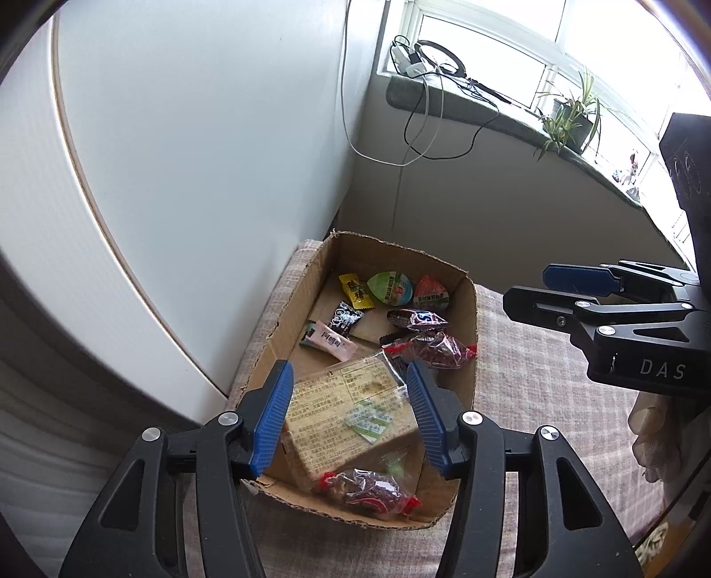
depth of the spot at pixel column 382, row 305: 0.32 m
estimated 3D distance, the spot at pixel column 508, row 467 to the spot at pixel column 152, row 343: 0.17 m
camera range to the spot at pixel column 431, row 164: 0.59 m
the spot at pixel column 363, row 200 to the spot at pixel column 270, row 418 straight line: 0.71 m
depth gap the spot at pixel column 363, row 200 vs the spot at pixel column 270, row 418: 0.64 m
